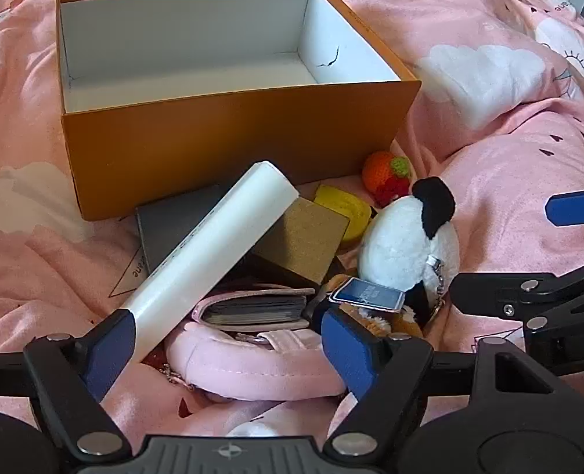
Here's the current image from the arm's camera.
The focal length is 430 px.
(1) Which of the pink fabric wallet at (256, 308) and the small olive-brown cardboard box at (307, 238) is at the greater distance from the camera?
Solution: The small olive-brown cardboard box
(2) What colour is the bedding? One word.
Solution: Pink.
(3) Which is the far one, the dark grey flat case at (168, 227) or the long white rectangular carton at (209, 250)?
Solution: The dark grey flat case
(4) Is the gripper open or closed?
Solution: The gripper is open.
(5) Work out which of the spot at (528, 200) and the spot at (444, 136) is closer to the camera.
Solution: The spot at (528, 200)
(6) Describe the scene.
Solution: A gripper is over a pile of mixed items lying on rumpled pink fabric. The pile includes a long white carton, a brown box, a pink pouch and a black and white soft toy. An open box with a white inside stands behind them.
